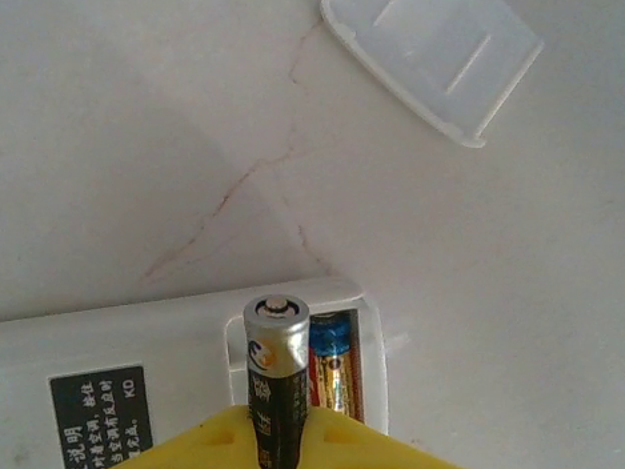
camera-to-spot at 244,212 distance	4.6 in
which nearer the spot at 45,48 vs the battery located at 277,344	the battery located at 277,344
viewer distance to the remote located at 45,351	3.8 in
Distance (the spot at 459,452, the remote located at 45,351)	4.2 in
